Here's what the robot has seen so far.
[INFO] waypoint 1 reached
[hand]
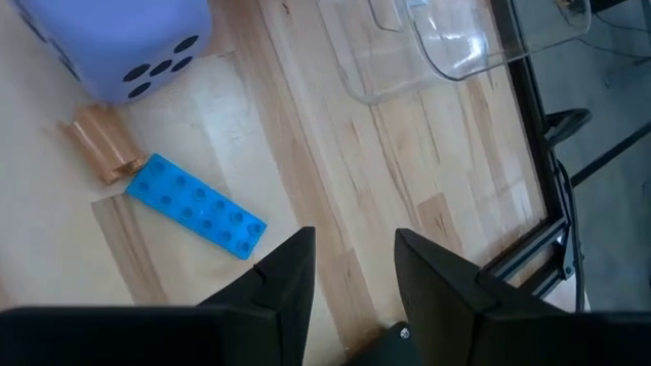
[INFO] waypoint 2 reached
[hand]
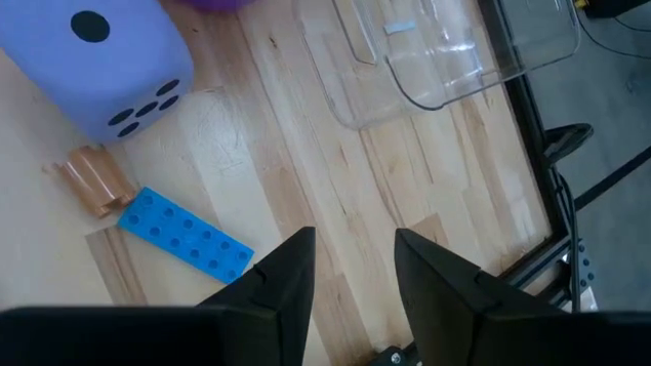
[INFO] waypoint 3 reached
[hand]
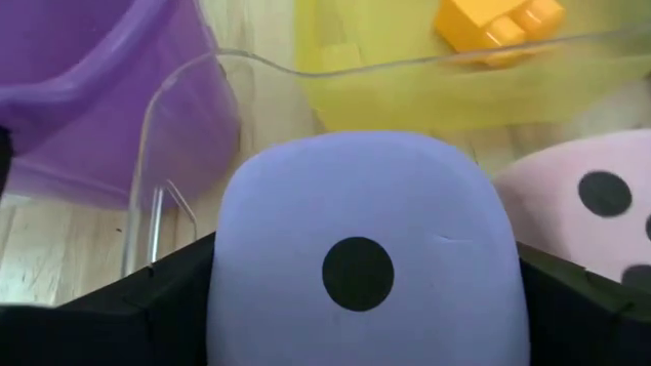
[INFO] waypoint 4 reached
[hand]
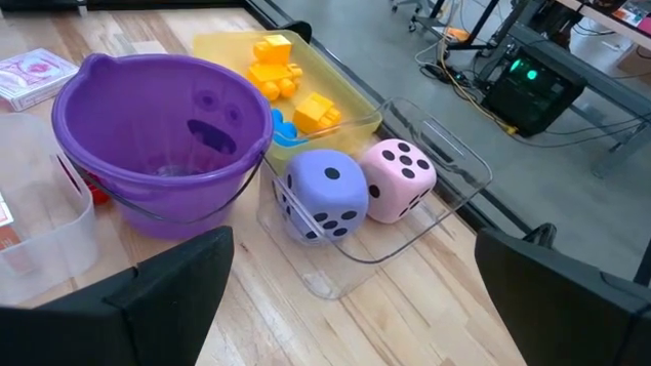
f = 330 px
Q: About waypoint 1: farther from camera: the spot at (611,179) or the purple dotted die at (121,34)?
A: The spot at (611,179).
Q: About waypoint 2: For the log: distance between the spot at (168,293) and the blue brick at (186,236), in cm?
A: Approximately 4.6 centimeters.
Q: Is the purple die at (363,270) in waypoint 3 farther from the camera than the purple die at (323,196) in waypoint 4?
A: No.
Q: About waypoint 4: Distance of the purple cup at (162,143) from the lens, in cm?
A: Approximately 37.0 centimeters.
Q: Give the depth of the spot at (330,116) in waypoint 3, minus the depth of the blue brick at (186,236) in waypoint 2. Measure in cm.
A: -5.6 centimeters.
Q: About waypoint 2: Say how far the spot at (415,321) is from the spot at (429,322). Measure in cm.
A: Approximately 0.9 centimeters.
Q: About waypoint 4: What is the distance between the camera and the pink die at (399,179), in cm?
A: Approximately 38.7 centimeters.
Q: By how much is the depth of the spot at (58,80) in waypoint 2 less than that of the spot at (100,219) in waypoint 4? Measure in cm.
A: 17.0 centimeters.
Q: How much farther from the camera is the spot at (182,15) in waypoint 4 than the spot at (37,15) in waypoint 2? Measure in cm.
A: 47.8 centimeters.
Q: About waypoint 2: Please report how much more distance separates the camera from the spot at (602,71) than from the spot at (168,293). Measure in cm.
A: Approximately 198.5 centimeters.
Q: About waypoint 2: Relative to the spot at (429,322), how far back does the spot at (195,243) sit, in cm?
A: Approximately 17.3 centimeters.
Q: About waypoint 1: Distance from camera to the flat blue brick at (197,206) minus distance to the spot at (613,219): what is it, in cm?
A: Approximately -211.5 centimeters.
